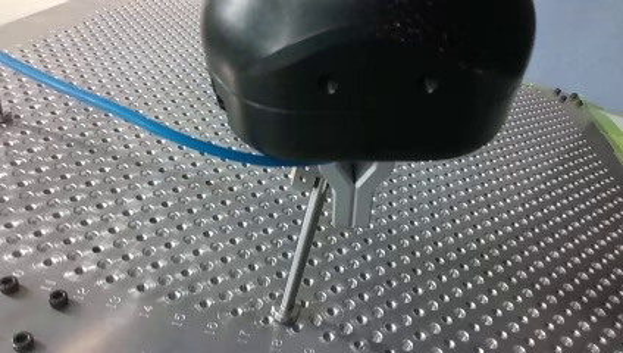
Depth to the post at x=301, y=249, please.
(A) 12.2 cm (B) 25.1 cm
(B) 25.1 cm
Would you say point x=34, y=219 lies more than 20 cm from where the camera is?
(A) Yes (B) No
(A) Yes
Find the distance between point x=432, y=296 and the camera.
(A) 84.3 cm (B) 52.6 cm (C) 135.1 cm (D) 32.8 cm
(D) 32.8 cm
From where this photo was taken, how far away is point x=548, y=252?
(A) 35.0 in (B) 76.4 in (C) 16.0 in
(C) 16.0 in
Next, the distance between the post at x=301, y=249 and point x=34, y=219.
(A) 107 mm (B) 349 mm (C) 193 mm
(C) 193 mm
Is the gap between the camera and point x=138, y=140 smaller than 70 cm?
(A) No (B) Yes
(B) Yes
